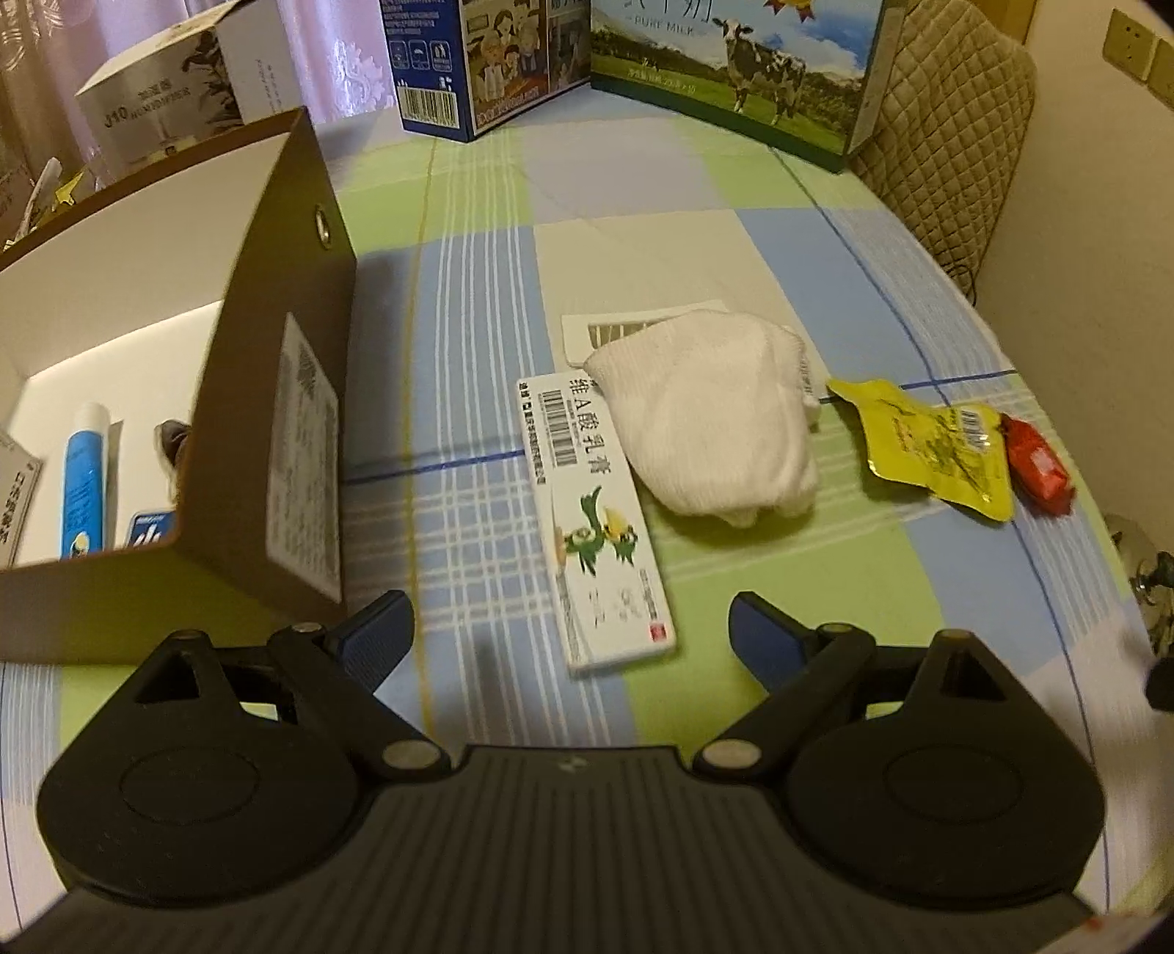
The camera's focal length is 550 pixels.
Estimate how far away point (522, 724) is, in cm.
18.7
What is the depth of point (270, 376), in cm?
16.8
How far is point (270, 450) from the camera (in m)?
0.160
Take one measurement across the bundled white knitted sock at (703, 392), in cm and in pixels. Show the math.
True span ≈ 8.6 cm
Edge pixels: (684, 315), (737, 526)
Span in the image = √((737 - 684)² + (526 - 315)²) = 218 px
